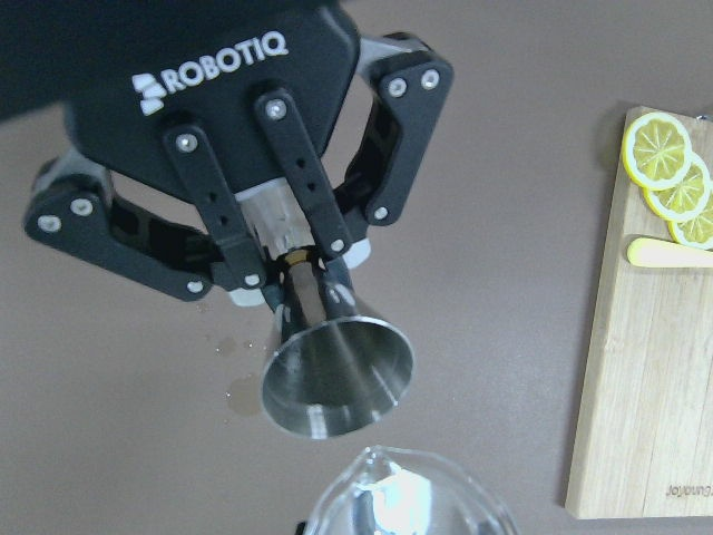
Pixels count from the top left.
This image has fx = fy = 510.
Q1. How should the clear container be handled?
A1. Gently, keeping it upright.

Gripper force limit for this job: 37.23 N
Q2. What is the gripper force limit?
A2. 37.23 N

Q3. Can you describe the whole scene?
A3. A Robotiq gripper holds a shiny metal cup with its open end facing the camera, over a plain brownish-grey surface with a few wet spots. A clear container is partly visible at the bottom edge. On the right is a light wooden board with yellow lemon slices and a yellow-handled item on it.

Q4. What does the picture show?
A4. A black robot gripper holds a metal cone-shaped cup above a clear container, with a wooden board and lemon slices off to the right.

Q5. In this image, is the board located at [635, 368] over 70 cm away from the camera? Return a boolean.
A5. false

